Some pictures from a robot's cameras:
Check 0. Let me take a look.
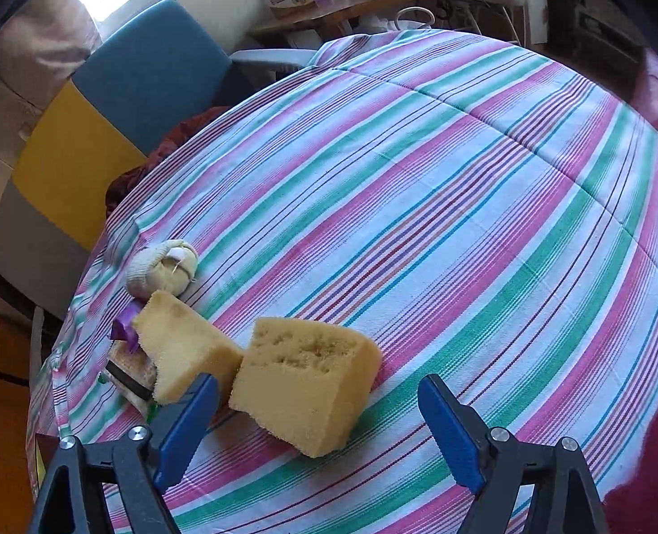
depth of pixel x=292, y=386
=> 4.6 in.
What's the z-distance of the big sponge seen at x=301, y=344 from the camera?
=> 5.1 in.
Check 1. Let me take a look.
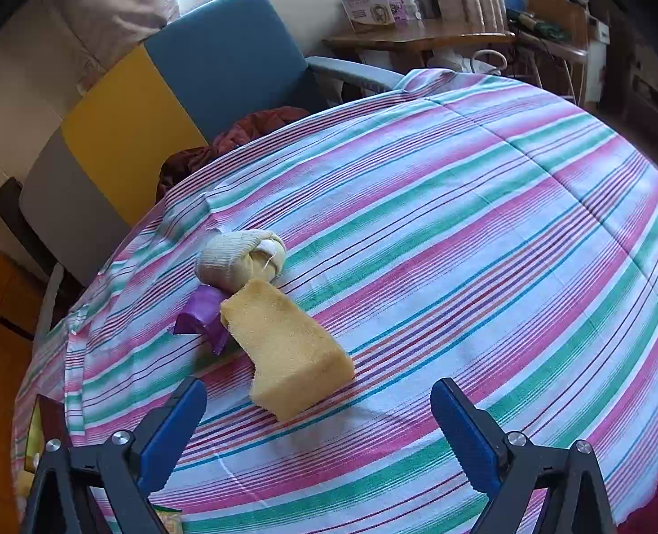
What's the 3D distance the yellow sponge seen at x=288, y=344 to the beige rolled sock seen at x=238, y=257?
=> 3.4 in.
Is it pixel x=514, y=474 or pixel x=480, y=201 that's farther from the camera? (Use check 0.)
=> Pixel x=480, y=201.
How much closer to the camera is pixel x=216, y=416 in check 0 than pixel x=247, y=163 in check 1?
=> 7.2 in.
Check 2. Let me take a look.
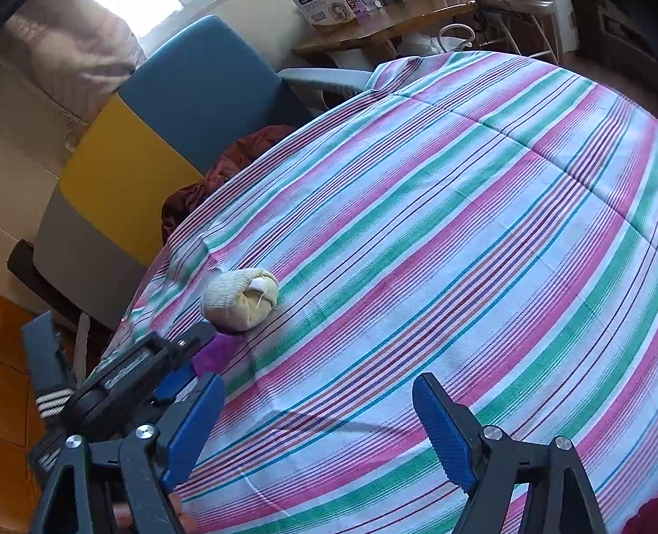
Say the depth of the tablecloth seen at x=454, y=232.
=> 7.7 in.
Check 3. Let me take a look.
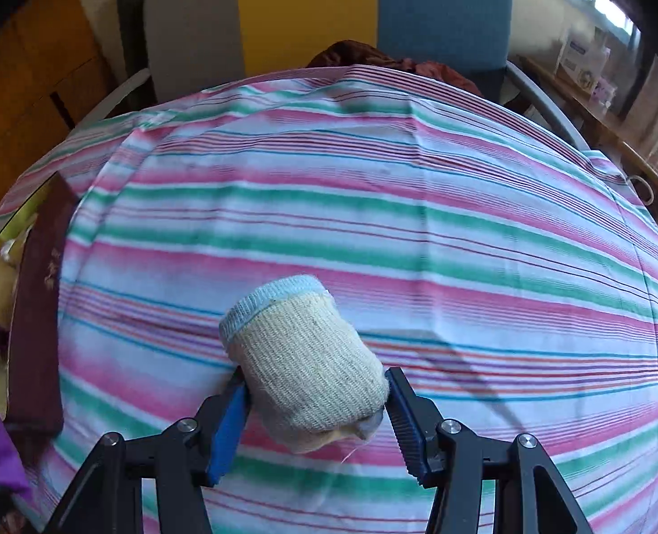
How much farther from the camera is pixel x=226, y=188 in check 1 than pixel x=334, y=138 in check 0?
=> 3.3 in.
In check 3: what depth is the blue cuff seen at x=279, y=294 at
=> 4.4 in.
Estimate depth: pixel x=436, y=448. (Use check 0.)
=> 4.3 in.
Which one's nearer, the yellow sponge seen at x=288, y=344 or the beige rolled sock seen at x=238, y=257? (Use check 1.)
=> The yellow sponge.
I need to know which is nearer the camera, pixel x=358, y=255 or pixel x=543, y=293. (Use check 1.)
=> Pixel x=543, y=293.
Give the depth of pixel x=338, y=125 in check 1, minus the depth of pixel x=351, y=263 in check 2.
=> 4.4 in.
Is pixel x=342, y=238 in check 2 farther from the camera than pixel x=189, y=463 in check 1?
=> Yes.
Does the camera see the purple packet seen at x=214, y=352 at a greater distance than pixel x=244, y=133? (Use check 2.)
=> No.
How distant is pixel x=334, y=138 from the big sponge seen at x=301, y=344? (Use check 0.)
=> 7.6 in.
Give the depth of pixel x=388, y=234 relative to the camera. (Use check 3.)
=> 7.2 in.
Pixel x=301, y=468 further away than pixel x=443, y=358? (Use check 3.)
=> No.
